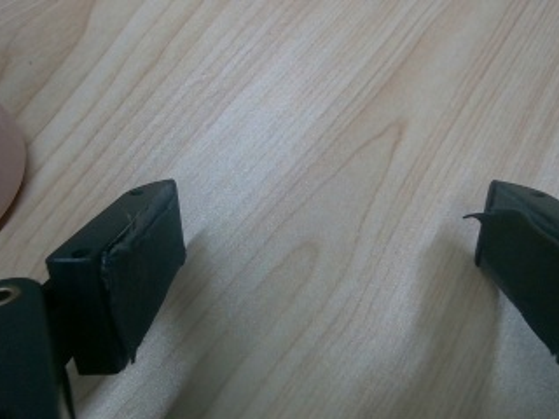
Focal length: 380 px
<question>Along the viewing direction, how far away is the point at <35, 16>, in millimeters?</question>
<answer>About 147 millimeters.</answer>
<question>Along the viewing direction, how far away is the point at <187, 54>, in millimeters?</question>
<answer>About 135 millimeters.</answer>
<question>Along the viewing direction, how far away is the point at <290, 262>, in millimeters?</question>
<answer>About 102 millimeters.</answer>
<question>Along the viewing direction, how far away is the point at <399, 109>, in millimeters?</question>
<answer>About 121 millimeters.</answer>
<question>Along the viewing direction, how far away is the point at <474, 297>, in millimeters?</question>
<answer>About 95 millimeters.</answer>
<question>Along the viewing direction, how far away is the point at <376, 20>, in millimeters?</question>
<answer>About 139 millimeters.</answer>
